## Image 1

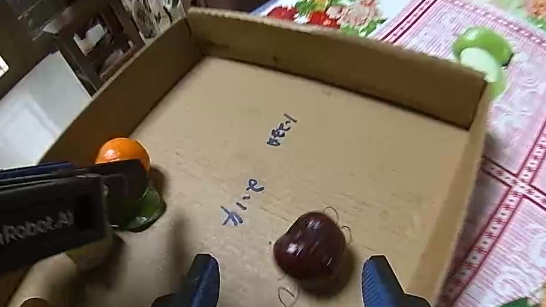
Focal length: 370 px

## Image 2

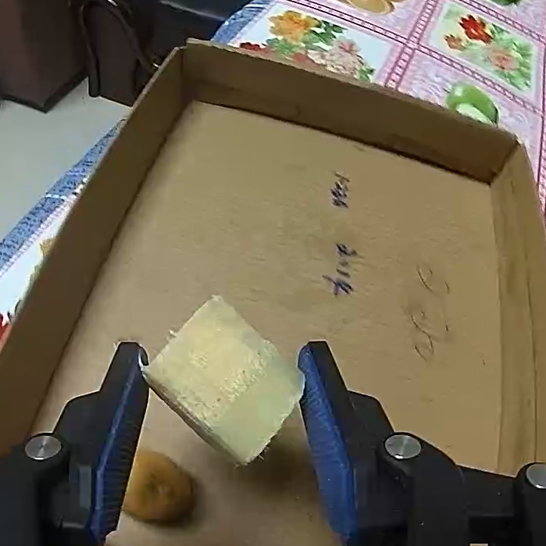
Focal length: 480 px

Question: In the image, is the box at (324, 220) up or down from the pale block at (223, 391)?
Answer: up

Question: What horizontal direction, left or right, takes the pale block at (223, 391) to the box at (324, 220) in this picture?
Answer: right

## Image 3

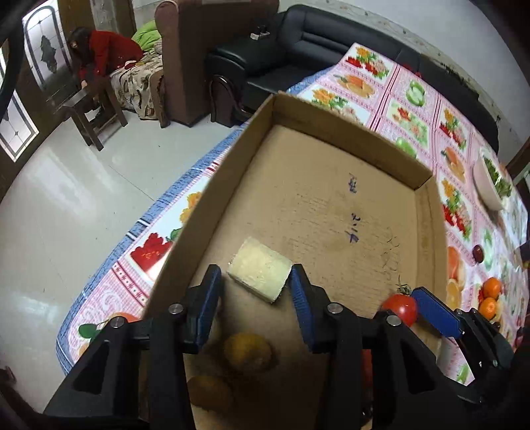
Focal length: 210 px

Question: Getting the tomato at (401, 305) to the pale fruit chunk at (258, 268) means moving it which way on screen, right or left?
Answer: left

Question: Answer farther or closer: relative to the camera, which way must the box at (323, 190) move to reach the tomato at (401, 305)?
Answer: closer

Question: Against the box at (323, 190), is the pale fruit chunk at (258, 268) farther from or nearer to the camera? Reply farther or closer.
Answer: closer

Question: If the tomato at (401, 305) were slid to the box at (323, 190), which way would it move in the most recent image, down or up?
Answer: up

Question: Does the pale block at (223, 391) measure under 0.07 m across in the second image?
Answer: yes

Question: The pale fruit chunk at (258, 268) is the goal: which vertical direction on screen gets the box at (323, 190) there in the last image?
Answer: down

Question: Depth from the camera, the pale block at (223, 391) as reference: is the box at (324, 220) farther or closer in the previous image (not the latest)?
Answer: farther

